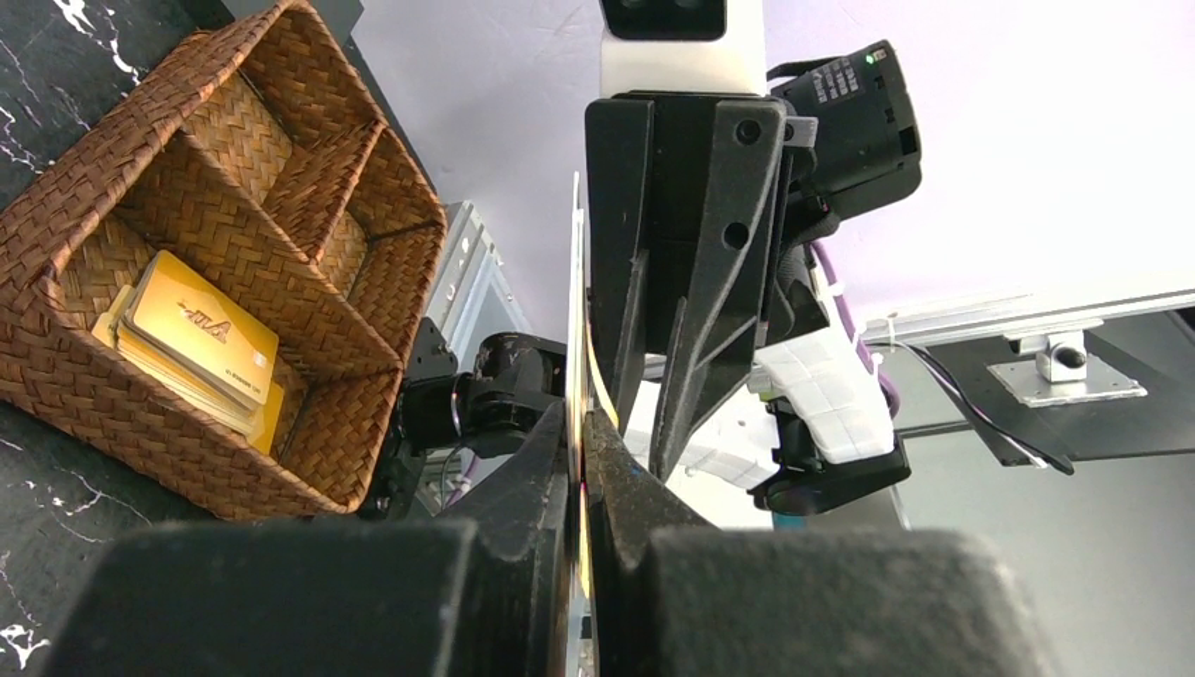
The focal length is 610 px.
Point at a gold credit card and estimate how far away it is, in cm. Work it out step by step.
Pixel: (185, 316)
Edges: (139, 285), (271, 373)
Size in the image = √((271 − 139)² + (373 − 285)²) = 159 px
Actual size ≈ 8.4 cm
Distance from the camera = focal length × actual size / size in the image = 610 × 8.4 / 159 = 32.2 cm
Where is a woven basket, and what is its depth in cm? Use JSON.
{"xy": [283, 203], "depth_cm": 39.7}
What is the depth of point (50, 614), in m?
0.259
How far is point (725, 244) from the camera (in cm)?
19.2
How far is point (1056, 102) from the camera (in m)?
0.553
